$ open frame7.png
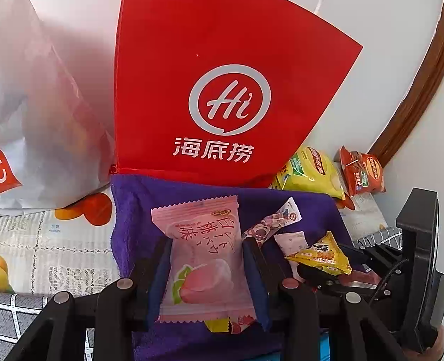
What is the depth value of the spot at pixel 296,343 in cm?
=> 4.6
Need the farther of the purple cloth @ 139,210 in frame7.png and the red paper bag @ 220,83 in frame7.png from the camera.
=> purple cloth
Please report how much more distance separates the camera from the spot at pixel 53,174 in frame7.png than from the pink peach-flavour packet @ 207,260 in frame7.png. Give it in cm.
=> 7.1
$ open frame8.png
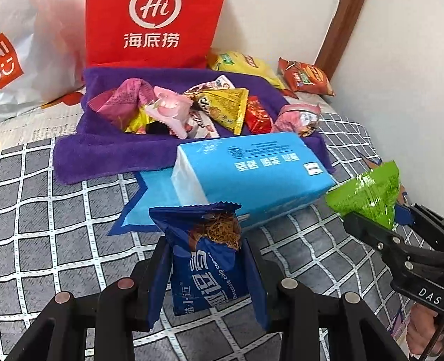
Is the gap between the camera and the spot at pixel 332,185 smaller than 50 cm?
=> Yes
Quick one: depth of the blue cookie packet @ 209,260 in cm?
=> 10.3
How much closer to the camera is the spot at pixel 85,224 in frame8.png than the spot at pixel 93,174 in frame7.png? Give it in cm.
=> 6.4
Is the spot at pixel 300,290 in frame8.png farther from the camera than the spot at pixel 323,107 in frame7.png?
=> No
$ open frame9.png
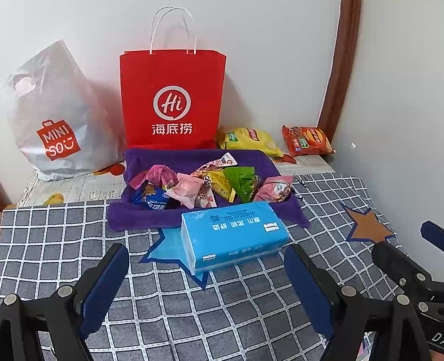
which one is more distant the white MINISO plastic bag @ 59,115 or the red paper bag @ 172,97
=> red paper bag
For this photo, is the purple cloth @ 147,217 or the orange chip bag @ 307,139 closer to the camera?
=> purple cloth
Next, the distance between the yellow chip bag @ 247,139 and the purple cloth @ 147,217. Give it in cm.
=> 37.0
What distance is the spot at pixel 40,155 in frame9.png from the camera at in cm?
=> 37.0
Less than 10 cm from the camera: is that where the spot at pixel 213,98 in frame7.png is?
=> No
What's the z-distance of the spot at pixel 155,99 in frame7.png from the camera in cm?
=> 18.5
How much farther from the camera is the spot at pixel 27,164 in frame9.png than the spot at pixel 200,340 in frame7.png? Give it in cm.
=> 31.9
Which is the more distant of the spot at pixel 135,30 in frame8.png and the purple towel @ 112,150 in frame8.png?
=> spot at pixel 135,30 in frame8.png
